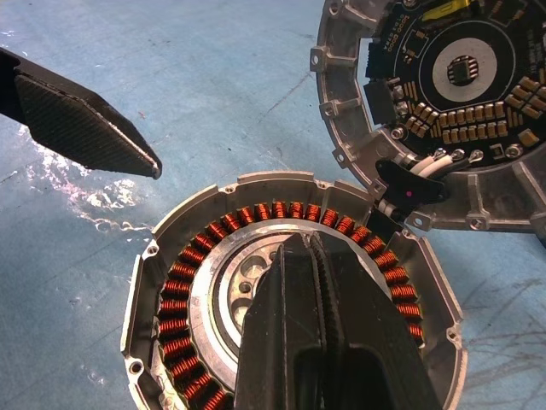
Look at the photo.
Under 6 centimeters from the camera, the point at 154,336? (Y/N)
N
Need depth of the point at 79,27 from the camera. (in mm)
250
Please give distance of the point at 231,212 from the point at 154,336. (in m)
0.047
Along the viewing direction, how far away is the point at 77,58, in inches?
8.8
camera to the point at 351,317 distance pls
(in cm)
6.1
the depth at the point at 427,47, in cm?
8.8
